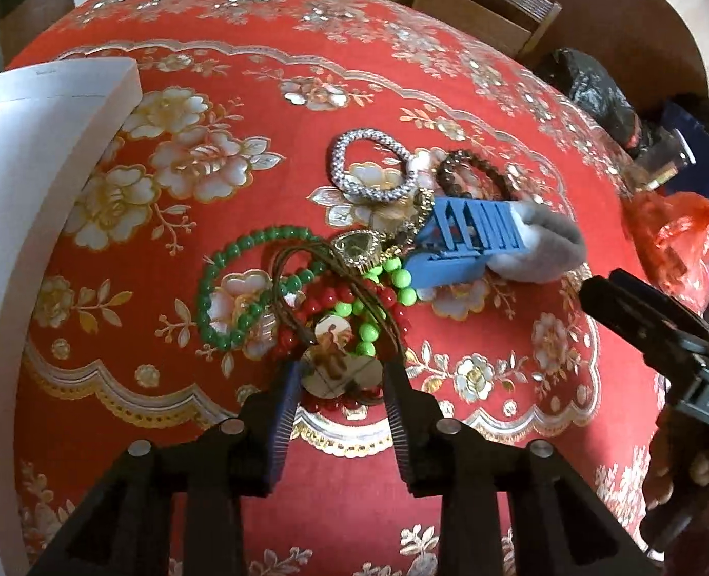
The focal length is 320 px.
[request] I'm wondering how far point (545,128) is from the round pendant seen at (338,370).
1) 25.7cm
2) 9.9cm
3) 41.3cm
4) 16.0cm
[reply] 3
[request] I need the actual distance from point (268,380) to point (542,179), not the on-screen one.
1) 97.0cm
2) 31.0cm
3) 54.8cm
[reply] 2
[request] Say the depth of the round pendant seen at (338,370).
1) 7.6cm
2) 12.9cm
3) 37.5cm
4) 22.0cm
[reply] 2
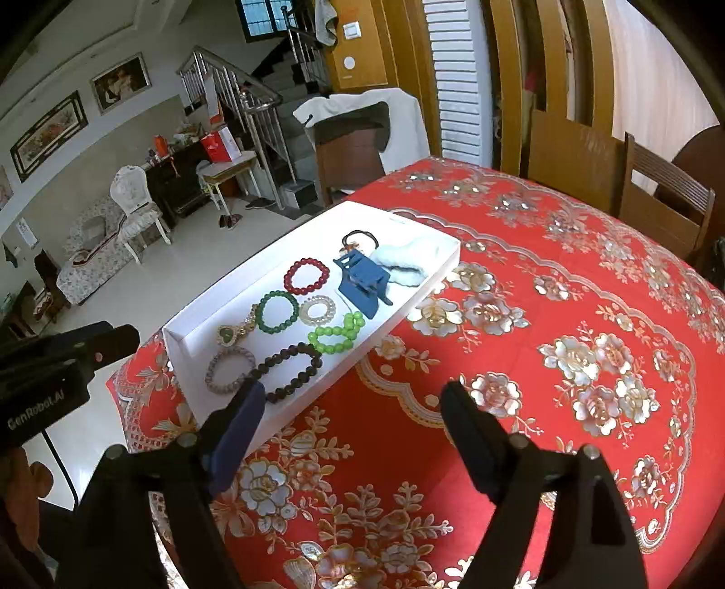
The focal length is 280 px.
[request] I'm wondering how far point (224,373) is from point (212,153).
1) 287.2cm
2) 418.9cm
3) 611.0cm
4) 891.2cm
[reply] 1
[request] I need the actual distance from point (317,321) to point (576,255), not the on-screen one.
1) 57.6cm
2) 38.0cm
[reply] 2
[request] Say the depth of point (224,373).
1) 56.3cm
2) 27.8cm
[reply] 2
